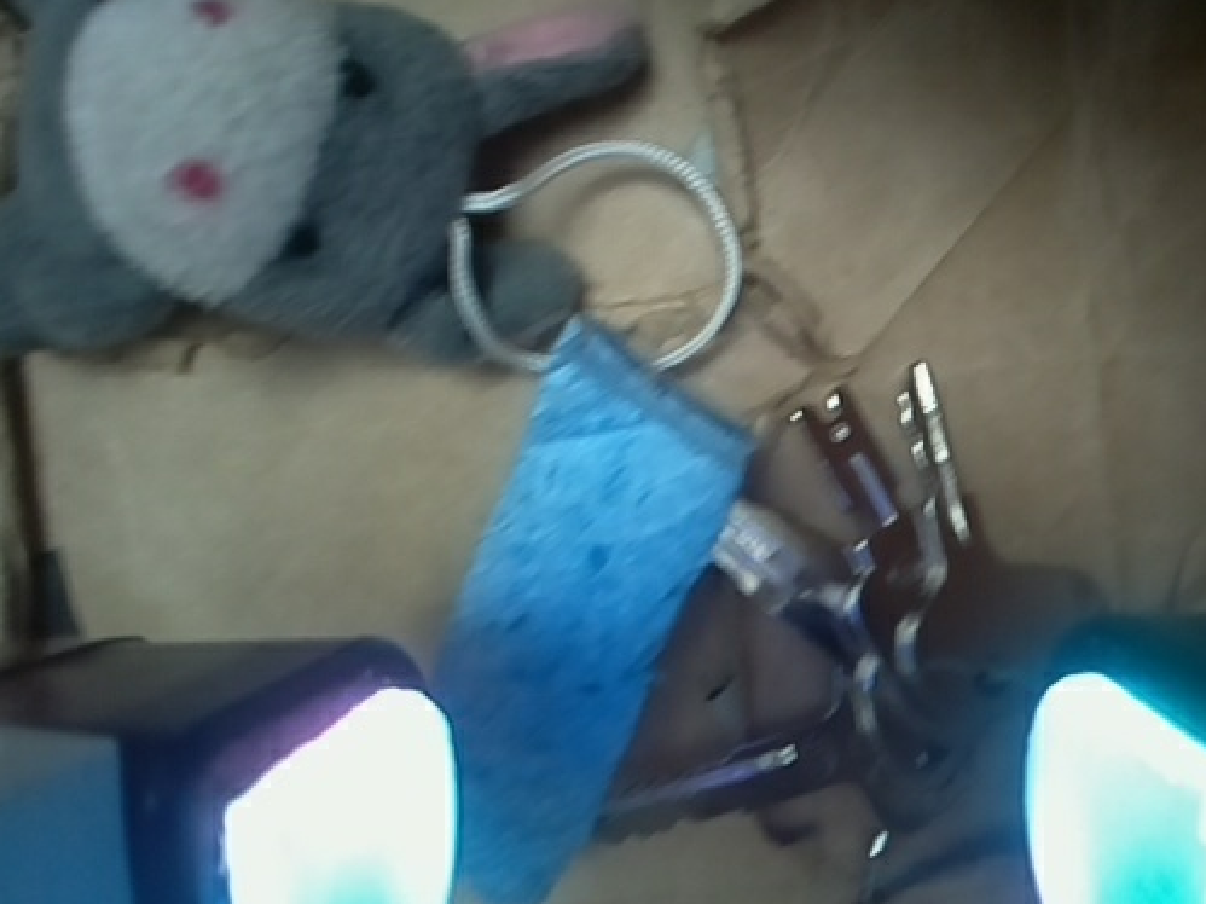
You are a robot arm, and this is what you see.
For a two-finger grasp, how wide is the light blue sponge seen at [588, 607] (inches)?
~1.0 inches

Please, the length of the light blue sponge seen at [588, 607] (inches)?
~2.7 inches

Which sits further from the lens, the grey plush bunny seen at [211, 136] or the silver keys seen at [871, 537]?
the silver keys

